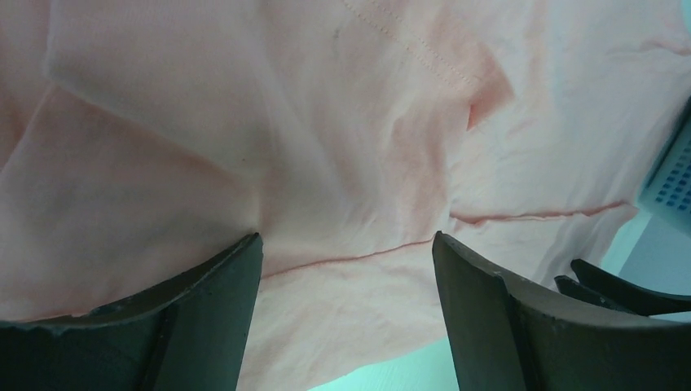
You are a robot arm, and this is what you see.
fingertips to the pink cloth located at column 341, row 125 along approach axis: 4 centimeters
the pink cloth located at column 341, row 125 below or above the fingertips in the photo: above
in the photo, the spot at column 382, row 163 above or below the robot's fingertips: above
